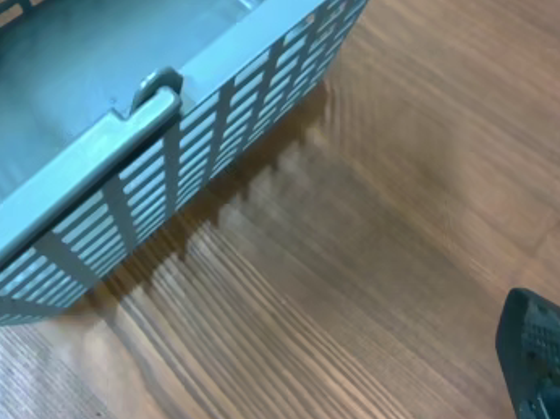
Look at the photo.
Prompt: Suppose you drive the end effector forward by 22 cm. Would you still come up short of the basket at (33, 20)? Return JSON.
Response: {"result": true}

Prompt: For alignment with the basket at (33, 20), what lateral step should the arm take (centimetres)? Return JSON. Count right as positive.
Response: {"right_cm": -18.8}

